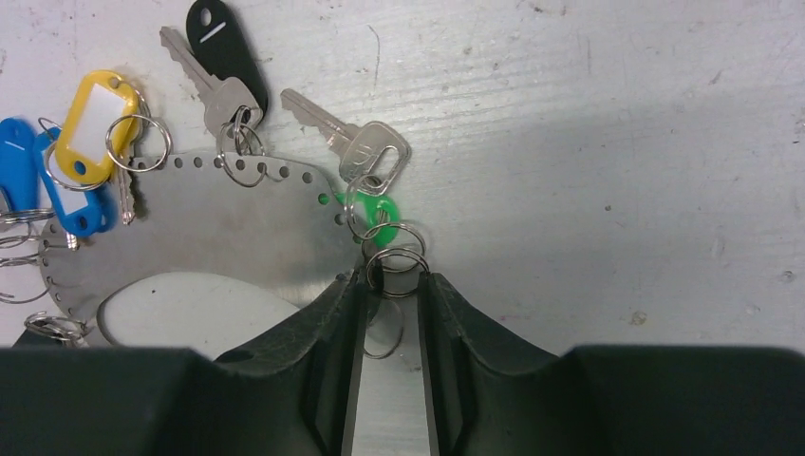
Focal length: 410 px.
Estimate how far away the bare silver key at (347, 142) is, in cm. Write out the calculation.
Physical size ~ 5.1 cm
Endpoints: (282, 104), (398, 172)
Apparent size = sqrt((398 - 282)**2 + (172 - 104)**2) = 134 px
Depth = focal length * physical size / apparent size = 410 * 5.1 / 134 = 15.6 cm
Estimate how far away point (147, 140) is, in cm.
17.0
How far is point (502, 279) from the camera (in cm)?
14.6
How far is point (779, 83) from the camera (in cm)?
11.6
